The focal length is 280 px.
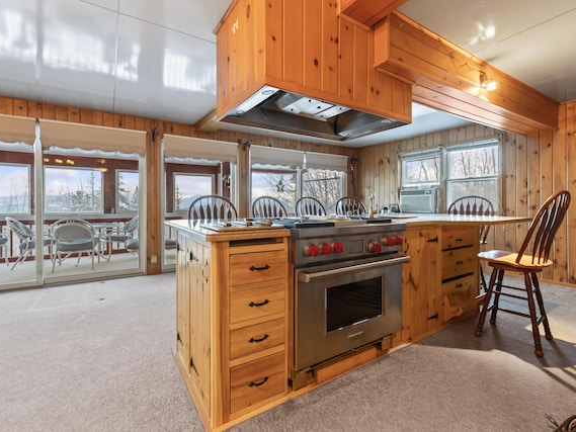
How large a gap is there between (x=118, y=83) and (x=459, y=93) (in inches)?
135

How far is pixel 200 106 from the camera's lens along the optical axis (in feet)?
12.1

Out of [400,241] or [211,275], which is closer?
[211,275]

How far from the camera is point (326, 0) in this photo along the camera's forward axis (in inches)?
67.4

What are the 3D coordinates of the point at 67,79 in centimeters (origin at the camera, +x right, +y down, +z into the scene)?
(-235, -146, 291)

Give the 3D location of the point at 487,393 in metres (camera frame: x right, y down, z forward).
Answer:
(1.10, 0.97, 1.54)

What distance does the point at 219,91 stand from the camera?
1.98 m

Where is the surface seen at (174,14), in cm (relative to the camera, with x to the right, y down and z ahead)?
(-81, -144, 196)

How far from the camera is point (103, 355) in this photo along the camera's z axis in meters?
1.90

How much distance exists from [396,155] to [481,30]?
3.46m

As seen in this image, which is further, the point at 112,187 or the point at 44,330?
the point at 112,187

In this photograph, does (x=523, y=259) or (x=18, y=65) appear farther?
(x=18, y=65)

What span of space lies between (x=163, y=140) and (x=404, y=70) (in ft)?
11.4

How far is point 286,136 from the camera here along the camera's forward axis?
5.15 metres

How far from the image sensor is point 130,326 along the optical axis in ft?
7.76

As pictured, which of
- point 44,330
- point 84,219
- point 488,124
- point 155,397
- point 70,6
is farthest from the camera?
point 84,219

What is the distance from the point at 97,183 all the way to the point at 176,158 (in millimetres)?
3127

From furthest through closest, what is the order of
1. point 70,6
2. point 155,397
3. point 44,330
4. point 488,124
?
1. point 488,124
2. point 44,330
3. point 70,6
4. point 155,397

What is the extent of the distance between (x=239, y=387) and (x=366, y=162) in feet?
18.2

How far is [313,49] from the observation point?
1.68m

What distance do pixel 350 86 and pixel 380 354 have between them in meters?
1.83

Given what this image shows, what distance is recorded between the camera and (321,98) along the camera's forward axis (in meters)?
1.74

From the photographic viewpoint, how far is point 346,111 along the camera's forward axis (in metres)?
2.12
